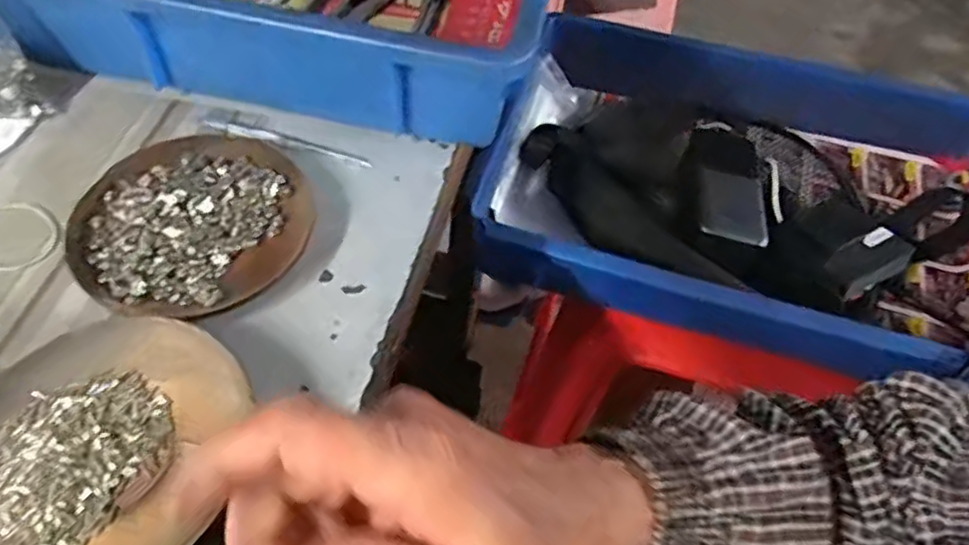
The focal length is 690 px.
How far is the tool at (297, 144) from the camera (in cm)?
40.2
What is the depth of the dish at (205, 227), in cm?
35.2
